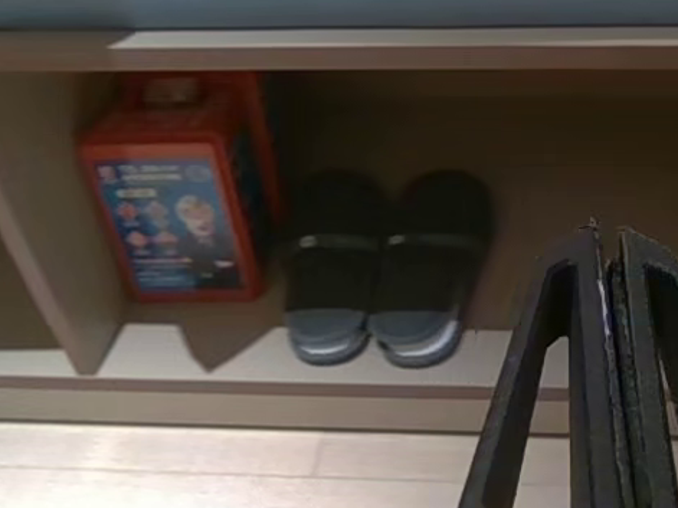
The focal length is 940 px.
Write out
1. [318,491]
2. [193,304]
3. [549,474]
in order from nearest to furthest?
[549,474] < [318,491] < [193,304]

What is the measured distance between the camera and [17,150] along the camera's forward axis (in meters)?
0.850

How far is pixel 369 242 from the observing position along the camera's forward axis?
3.290 ft

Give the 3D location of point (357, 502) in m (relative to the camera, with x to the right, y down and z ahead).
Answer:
(0.018, 0.235, 0.892)

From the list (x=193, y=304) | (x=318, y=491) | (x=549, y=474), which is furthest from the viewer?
(x=193, y=304)

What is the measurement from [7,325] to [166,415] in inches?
7.74

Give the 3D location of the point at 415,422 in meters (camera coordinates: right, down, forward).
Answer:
(0.076, 0.166, 0.926)

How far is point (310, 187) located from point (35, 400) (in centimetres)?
35.7

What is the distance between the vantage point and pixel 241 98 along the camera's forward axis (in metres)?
0.981

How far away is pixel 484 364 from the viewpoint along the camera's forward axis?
0.881 metres

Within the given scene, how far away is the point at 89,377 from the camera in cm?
97.4

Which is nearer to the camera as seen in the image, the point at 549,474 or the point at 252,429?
the point at 549,474

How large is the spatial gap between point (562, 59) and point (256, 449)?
51.6 centimetres

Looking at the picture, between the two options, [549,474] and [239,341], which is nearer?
[549,474]

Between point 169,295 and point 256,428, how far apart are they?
16.6cm

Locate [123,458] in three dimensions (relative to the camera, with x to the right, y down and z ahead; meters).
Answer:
(-0.210, 0.204, 0.983)

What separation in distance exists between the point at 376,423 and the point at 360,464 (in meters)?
0.043

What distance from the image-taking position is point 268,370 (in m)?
0.936

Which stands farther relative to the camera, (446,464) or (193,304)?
(193,304)

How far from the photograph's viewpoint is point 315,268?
0.985m

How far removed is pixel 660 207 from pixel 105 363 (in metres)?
0.607

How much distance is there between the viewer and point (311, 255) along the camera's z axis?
3.278ft

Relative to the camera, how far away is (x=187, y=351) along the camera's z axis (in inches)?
38.39
